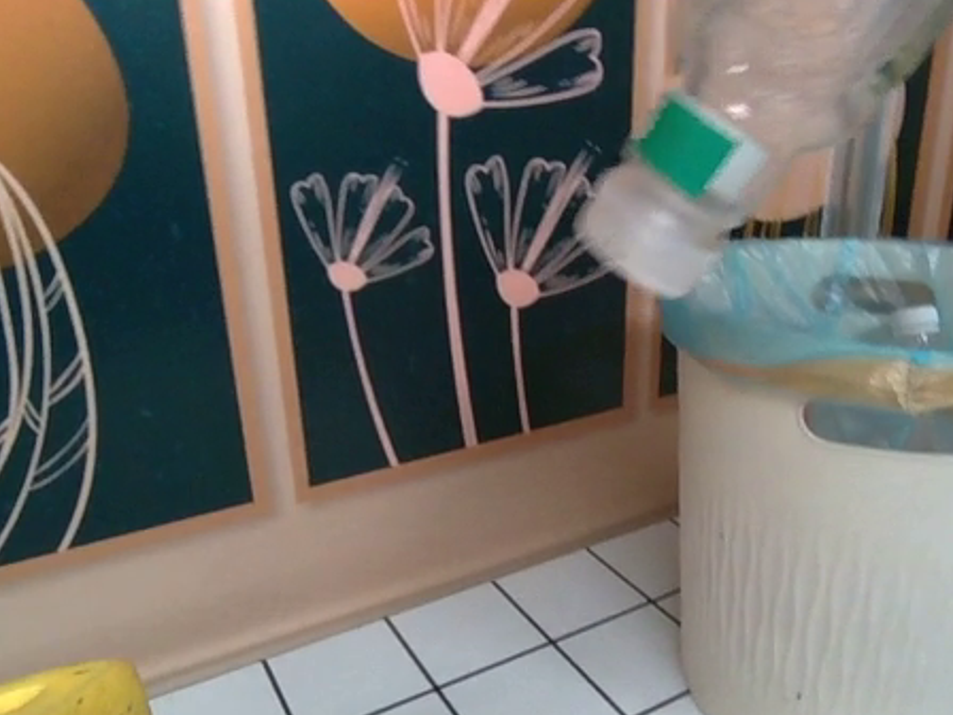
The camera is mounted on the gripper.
<question>To centre the held bottle near 788,32 by extending the frame, which side should I extend, left or right?
Options: right | left</question>
<answer>right</answer>
<question>If I push the held bottle near 788,32 from its left side, will it move away from the centre or toward the centre of the photo?
Options: away from the centre | toward the centre</question>
<answer>away from the centre</answer>
